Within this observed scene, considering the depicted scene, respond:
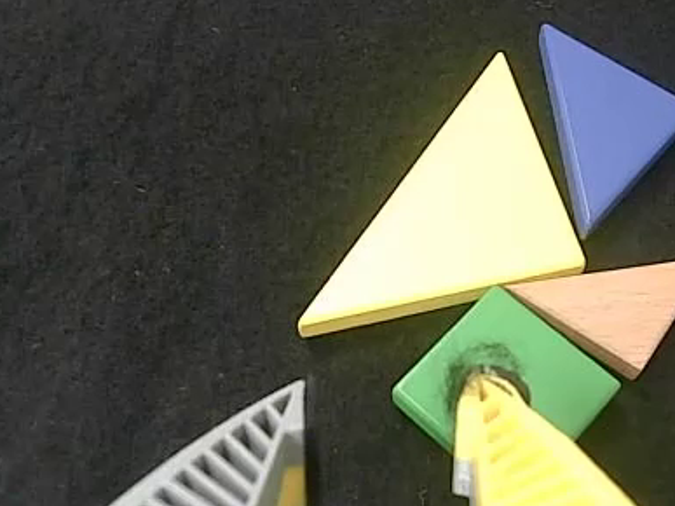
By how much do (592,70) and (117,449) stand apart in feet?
0.489

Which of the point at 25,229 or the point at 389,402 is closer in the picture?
the point at 389,402

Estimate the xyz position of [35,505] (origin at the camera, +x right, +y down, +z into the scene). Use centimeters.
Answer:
(-6.5, 5.4, 17.2)

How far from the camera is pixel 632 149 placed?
195 mm

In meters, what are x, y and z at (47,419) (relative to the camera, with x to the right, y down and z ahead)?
(-0.065, 0.038, 0.180)

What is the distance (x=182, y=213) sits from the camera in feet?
0.667

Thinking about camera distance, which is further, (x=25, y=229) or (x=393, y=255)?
(x=25, y=229)

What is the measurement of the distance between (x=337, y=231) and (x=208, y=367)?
0.046 m

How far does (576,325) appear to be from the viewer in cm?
17.4

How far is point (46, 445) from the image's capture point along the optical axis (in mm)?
178

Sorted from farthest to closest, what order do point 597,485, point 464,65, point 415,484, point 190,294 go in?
point 464,65 > point 190,294 > point 415,484 > point 597,485

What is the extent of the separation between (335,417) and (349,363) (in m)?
0.013

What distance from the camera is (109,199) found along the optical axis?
0.207m

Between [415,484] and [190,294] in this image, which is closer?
[415,484]

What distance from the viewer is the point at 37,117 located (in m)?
0.221

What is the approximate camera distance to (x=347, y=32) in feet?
0.754

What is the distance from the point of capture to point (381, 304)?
178 millimetres

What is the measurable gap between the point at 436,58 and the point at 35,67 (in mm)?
114

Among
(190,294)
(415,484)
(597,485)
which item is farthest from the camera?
(190,294)

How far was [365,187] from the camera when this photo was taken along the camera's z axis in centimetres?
20.3

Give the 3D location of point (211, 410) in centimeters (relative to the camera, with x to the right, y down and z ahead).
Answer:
(-2.8, 3.5, 17.8)

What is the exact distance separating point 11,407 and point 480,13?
16.3cm
